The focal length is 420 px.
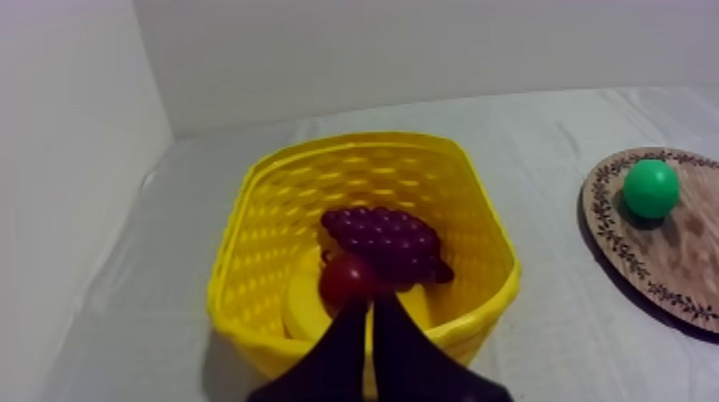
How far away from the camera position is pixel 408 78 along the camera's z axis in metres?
0.672

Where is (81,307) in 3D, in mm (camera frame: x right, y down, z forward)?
(-327, 121, 398)

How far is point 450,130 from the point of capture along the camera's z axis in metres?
0.581

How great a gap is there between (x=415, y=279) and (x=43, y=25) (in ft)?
1.693

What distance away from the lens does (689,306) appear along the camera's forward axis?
0.874ft

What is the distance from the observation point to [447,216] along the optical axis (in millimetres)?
350

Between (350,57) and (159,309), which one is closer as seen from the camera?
(159,309)

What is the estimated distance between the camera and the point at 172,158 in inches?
26.37

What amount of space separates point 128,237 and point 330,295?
341 mm

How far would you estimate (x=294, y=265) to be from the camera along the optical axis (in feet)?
1.213

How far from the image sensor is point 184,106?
2.285 ft

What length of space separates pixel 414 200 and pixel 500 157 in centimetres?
19.1

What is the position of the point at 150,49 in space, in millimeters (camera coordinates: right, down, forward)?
(-369, -275, 628)

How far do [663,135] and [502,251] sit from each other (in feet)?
1.580

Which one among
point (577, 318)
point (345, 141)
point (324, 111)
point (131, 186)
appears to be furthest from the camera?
point (324, 111)

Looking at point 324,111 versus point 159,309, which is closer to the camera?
point 159,309

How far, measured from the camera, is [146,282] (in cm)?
42.3

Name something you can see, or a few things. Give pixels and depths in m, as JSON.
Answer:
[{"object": "small red fruit", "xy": [348, 280], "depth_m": 0.317}, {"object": "basket", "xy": [278, 171], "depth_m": 0.360}]
